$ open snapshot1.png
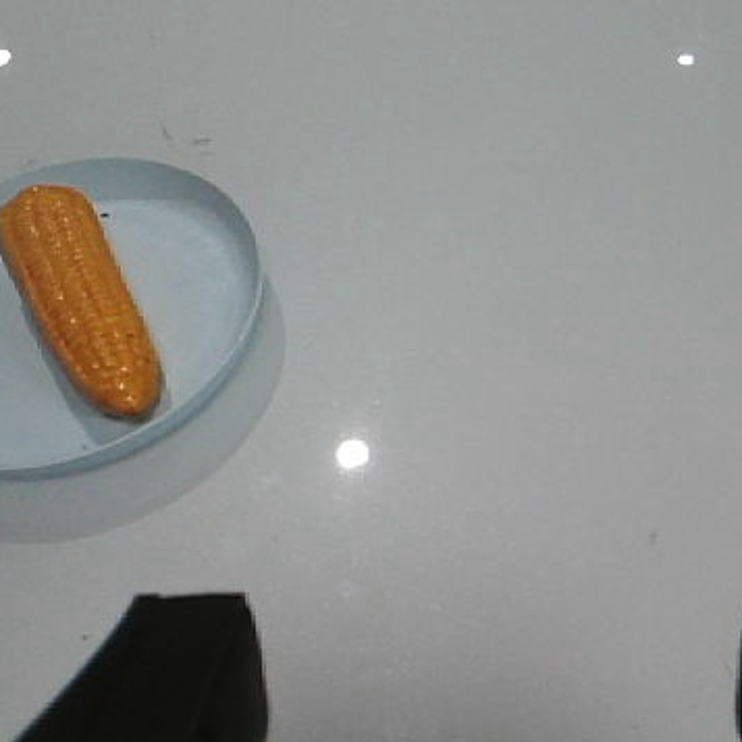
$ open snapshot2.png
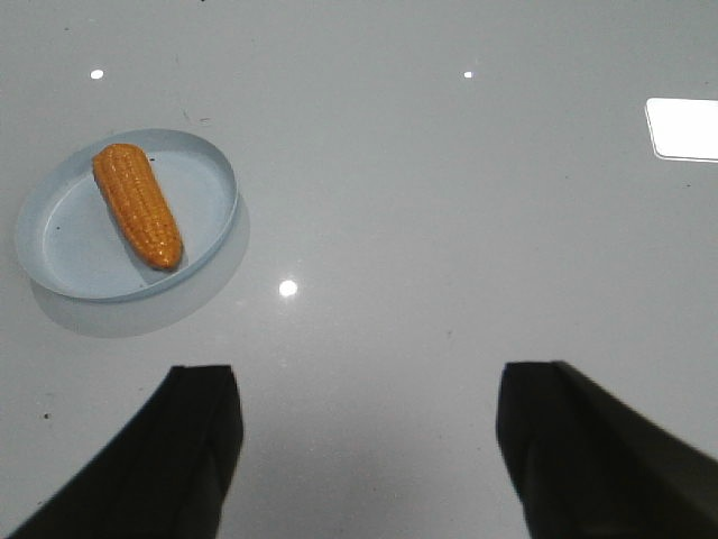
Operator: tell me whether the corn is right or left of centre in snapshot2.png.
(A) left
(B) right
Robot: A
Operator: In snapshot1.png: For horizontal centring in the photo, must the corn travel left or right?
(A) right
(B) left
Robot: A
